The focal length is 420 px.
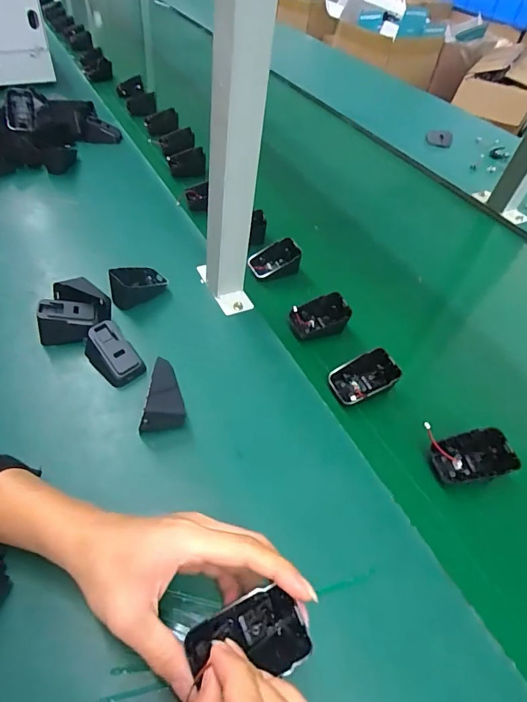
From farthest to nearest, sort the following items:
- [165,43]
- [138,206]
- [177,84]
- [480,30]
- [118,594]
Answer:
[480,30] > [177,84] > [165,43] > [138,206] > [118,594]

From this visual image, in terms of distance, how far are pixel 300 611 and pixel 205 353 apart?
0.31 metres

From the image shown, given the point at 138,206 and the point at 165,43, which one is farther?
the point at 165,43

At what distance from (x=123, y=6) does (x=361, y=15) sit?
106.1 centimetres

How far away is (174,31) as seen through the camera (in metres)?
1.46

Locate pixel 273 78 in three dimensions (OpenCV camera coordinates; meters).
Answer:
(0.023, -0.778, 1.169)

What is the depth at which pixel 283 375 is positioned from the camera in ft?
1.67

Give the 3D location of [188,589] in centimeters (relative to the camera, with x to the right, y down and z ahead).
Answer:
(-6.0, 18.6, 33.8)

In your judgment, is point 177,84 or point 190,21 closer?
point 190,21

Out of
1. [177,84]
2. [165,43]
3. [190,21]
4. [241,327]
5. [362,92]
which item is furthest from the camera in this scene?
[177,84]

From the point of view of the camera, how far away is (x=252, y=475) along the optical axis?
419 mm

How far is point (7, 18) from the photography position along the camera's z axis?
720 millimetres

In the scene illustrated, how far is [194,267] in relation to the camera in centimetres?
59.3

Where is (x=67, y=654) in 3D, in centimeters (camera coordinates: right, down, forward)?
(-14.1, 21.4, 30.2)

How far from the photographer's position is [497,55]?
204.4 cm

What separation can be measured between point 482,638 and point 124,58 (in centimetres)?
229.5

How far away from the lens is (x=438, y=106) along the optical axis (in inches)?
43.34

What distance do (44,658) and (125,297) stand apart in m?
0.35

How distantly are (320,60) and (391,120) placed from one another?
51.4 centimetres

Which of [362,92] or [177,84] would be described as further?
[177,84]

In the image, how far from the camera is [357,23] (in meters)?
1.94

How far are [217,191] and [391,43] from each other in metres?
1.92

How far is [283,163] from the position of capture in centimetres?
92.4
